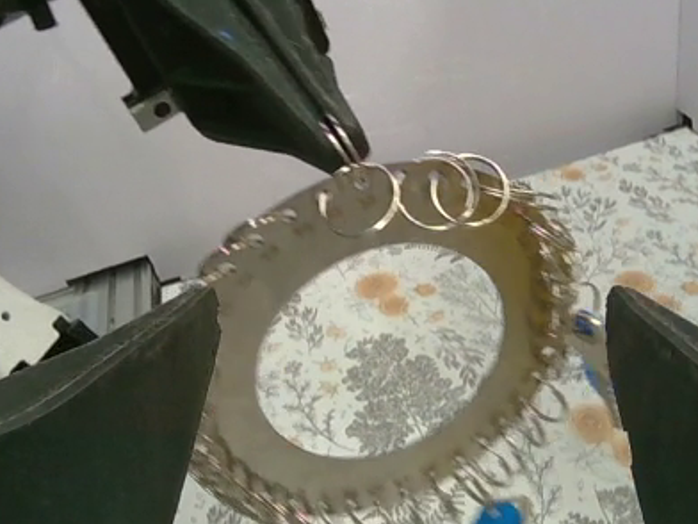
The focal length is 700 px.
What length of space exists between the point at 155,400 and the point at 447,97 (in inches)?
31.02

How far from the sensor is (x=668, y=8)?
0.864 meters

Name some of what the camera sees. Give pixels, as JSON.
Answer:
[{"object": "toothed circle", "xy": [536, 316]}]

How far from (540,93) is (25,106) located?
0.604 metres

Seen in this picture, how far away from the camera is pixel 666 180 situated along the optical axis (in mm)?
807

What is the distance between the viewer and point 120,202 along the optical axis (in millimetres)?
830

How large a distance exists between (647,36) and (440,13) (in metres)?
0.301

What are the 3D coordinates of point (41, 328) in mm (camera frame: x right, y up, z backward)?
(-219, -47, -527)

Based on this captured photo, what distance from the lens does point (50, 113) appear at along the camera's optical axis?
756mm

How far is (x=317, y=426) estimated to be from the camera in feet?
2.015

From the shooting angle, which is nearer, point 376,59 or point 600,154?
point 376,59

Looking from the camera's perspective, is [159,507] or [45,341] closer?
[159,507]

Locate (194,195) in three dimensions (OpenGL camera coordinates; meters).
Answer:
(-0.181, 0.080, -0.847)

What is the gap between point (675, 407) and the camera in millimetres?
107

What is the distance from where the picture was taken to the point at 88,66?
739mm

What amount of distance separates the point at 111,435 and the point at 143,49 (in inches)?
6.68

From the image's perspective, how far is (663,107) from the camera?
3.109ft

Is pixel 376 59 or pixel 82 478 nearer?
pixel 82 478
